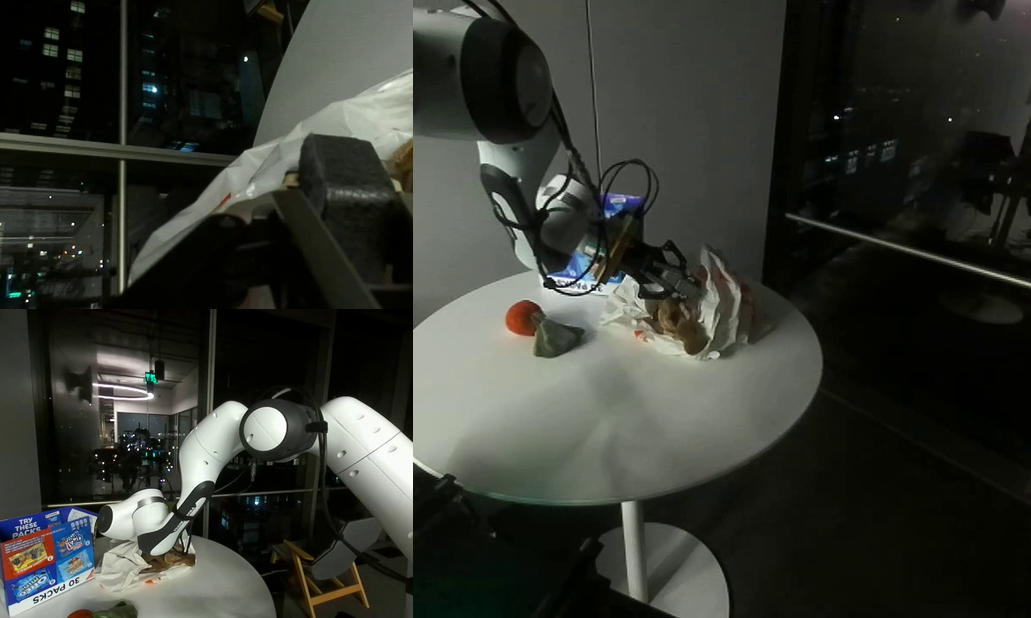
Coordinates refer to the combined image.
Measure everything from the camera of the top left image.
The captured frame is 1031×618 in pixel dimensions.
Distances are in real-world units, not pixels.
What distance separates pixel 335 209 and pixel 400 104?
0.11 meters

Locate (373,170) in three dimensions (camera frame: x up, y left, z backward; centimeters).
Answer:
(-0.6, -5.9, -13.4)

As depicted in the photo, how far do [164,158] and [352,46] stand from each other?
4.074ft

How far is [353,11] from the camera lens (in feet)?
1.18

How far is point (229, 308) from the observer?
120mm

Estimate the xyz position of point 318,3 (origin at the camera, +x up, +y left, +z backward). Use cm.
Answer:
(16.2, -11.9, -40.6)

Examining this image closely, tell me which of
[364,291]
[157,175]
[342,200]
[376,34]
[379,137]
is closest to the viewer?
[364,291]

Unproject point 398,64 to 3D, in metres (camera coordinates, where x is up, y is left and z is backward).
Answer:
(0.073, -0.157, -0.305)

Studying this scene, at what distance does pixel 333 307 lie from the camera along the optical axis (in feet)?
0.24

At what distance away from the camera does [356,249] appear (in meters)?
0.13

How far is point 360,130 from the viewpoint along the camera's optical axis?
19.4cm

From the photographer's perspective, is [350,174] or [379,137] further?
[379,137]

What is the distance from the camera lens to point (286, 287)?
10.4 centimetres

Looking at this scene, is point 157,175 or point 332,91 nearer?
point 332,91

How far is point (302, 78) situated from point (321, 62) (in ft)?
0.10

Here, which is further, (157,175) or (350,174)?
(157,175)

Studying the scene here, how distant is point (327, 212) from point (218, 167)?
1.58 m

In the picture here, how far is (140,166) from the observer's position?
5.166 feet

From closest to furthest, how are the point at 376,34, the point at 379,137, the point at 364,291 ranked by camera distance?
1. the point at 364,291
2. the point at 379,137
3. the point at 376,34

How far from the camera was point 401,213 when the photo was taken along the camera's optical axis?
0.13m

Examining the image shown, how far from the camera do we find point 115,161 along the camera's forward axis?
1482 mm

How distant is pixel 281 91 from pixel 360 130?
0.27 m

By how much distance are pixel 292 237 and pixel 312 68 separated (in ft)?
1.10
